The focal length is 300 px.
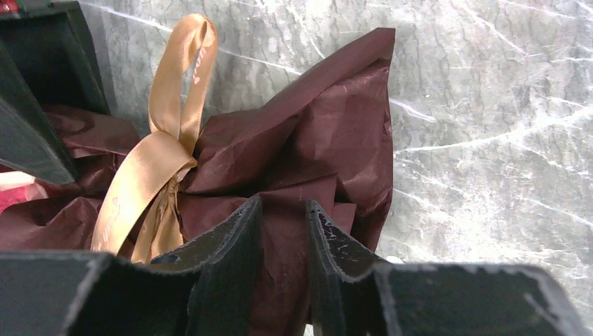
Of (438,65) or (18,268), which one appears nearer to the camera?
(18,268)

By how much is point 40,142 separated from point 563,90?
0.28m

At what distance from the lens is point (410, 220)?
0.19m

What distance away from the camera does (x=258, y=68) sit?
20.5 cm

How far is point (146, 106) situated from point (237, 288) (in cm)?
17.8

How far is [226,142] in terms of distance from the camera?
0.545ft

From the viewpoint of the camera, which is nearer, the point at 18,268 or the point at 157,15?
the point at 18,268

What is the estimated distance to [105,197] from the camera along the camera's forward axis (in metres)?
0.17

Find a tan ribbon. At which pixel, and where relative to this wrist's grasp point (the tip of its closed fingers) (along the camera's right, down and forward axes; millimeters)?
(157, 157), offset (-67, -24, 10)

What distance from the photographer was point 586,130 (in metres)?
0.17

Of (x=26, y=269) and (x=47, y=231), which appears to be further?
(x=47, y=231)

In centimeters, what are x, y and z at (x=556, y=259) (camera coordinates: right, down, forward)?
(15.4, 5.3, 17.6)

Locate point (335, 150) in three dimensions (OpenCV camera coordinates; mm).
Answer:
(23, -11, 175)

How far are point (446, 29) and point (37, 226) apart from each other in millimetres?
270

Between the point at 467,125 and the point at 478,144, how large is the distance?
0.043 ft

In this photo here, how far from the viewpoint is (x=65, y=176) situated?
0.16 metres

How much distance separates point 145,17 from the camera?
22.0cm

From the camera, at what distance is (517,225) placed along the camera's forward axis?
179 millimetres
